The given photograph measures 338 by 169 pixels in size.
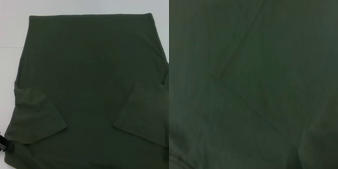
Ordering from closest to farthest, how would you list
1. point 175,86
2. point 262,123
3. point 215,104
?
point 262,123 → point 215,104 → point 175,86

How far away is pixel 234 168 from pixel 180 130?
4.05 inches

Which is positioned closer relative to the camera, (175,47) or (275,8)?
(275,8)

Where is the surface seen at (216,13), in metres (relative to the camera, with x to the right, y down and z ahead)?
(-0.047, -0.091, 0.302)

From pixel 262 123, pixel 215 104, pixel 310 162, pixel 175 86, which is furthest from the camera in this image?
pixel 175 86

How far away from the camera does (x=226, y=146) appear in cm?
26.7

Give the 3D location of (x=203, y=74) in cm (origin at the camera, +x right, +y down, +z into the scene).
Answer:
(-6.5, -1.4, 30.2)

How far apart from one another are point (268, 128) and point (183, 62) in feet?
0.55

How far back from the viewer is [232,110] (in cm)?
26.8

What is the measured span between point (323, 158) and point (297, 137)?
0.093 feet

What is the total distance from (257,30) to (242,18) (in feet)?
0.09

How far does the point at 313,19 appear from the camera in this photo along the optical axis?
22.1 centimetres

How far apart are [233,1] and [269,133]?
0.16m

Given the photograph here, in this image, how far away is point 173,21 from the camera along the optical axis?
357 mm

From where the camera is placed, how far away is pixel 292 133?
0.727ft

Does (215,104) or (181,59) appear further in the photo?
(181,59)

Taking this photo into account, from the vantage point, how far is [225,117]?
0.894ft

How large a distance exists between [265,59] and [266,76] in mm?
19

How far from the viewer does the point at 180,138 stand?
314mm

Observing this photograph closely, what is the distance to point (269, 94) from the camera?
0.791 ft

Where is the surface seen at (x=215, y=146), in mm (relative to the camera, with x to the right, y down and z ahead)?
(-45, 74, 278)

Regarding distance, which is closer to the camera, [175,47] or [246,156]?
[246,156]

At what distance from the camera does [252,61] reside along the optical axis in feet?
0.85
